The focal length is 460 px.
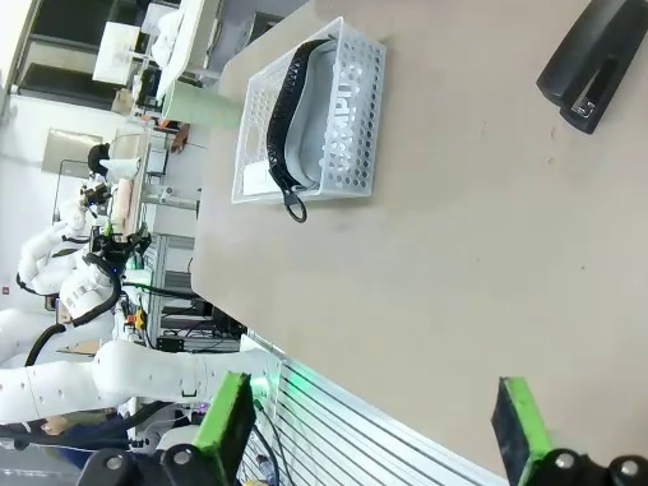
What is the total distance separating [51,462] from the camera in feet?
11.912

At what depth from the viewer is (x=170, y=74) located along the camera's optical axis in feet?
5.848

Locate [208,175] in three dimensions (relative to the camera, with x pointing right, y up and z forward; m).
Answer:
(-0.290, 0.168, 1.124)

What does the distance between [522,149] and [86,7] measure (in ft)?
18.884

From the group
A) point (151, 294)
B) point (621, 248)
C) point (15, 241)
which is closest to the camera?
point (621, 248)

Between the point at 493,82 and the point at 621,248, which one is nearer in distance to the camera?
the point at 621,248

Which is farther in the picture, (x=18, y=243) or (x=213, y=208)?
(x=18, y=243)

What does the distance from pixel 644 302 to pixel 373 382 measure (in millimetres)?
311

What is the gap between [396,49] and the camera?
1.720 feet

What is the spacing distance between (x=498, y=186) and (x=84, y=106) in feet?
18.578

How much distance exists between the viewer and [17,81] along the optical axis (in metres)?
4.373

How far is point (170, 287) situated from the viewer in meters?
2.460

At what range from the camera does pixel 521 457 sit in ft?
0.324

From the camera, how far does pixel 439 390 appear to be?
409mm

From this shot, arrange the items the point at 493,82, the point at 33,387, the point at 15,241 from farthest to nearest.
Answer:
the point at 15,241, the point at 33,387, the point at 493,82

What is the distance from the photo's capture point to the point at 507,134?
1.226ft

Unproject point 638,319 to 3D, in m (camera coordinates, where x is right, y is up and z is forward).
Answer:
(0.211, -0.052, 0.257)

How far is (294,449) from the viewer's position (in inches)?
35.60

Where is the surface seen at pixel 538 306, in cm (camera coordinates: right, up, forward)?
(16.7, -5.0, 33.0)

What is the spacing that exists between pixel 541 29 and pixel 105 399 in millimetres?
970

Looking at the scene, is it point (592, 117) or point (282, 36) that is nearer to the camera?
point (592, 117)

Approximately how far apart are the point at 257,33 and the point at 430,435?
2.188 meters

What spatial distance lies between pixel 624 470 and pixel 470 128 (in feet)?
1.235
